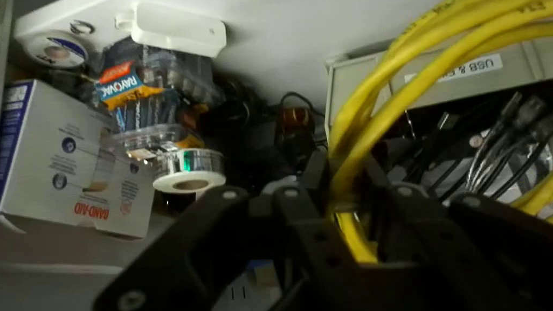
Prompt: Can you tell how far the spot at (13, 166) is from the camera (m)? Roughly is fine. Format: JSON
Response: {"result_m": 0.28}

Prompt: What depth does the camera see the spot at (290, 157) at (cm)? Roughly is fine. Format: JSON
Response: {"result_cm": 42}

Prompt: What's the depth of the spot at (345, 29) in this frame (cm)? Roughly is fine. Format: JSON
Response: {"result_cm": 35}

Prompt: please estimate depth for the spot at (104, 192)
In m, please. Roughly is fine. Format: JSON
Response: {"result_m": 0.34}

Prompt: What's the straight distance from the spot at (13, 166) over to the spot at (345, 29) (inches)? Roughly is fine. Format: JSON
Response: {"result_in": 11}

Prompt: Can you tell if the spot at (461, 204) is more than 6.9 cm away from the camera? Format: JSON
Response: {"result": true}

